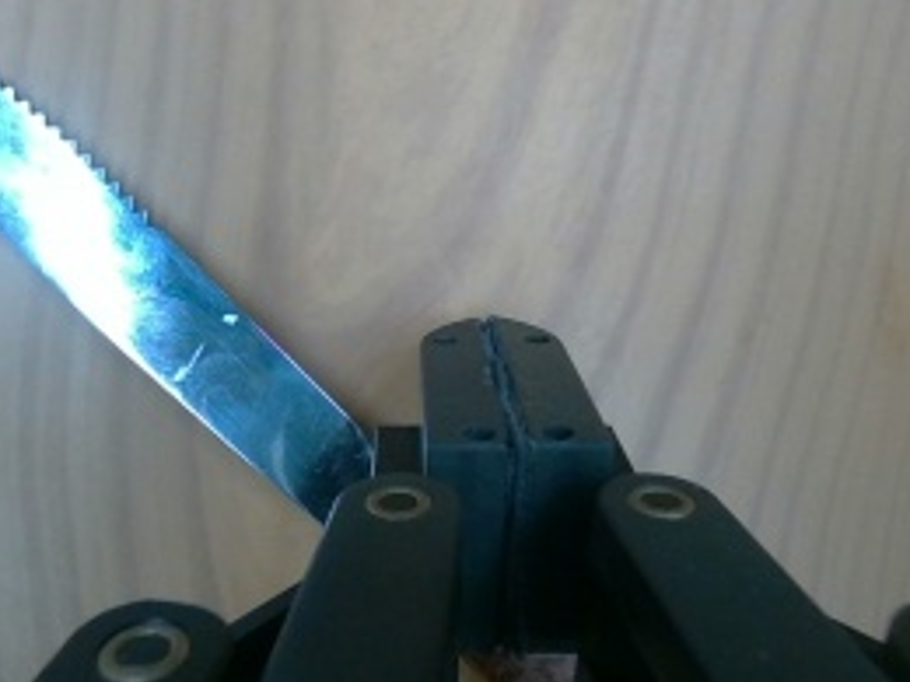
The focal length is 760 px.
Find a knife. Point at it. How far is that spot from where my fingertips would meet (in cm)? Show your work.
Where the fingertips would meet: pixel (464, 380), depth ≈ 10.8 cm
Knife: pixel (110, 257), depth ≈ 10.3 cm
Ahead = object depth - fingertip depth = 10.3 - 10.8 = -0.5 cm
Right of the fingertips ≈ -4.8 cm
Down from the fingertips ≈ -1.7 cm
Straight-line distance = sqrt(ahead^2 + right^2 + down^2) = sqrt((-0.5)^2 + (-4.8)^2 + (-1.7)^2) = 5.1 cm
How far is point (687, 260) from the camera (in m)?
0.11
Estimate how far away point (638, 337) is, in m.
0.11
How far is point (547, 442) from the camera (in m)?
0.08
